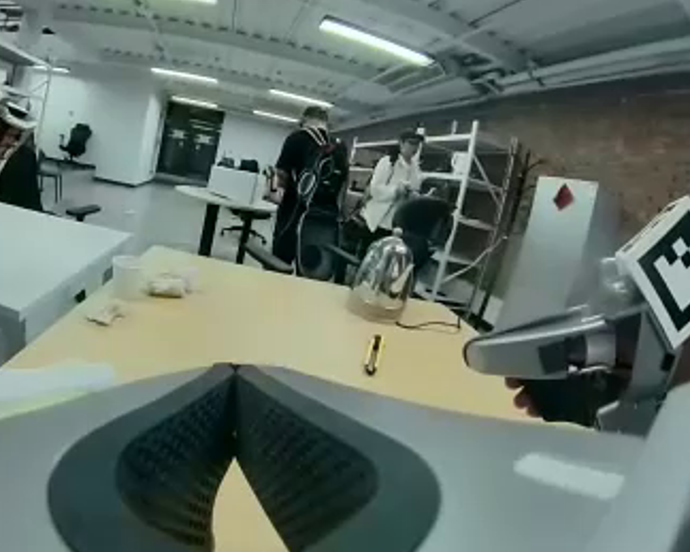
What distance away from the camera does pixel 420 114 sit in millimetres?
4608

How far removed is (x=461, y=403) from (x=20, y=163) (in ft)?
6.02

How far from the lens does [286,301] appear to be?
0.82 m

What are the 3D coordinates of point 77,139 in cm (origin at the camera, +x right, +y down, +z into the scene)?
(-396.1, -201.1, 342.4)

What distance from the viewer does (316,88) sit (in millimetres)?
4516

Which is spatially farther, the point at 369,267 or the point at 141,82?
the point at 141,82

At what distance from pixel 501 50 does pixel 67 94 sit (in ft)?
19.48

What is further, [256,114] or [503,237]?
[256,114]

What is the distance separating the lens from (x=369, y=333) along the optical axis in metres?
0.80

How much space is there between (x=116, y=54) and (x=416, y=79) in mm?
4423

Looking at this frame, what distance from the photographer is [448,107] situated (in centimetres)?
415.1

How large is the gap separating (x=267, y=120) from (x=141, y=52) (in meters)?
2.30

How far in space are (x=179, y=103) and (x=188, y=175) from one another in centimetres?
117.9

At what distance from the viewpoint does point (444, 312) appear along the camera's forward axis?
3.679 ft

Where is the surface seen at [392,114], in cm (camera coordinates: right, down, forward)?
(88.9, -254.1, 495.8)

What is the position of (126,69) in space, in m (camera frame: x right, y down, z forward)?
(-3.151, -3.147, 3.439)

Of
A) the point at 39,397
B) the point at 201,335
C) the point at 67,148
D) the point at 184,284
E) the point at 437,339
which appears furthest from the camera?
the point at 67,148

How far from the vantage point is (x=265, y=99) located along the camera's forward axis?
14.278 ft

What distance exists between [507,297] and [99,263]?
2832 millimetres

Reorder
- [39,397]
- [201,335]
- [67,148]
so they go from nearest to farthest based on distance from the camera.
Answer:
1. [39,397]
2. [201,335]
3. [67,148]

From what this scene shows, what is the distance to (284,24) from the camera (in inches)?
120.03

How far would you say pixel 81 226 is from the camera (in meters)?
0.77

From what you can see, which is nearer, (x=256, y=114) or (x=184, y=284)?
(x=184, y=284)
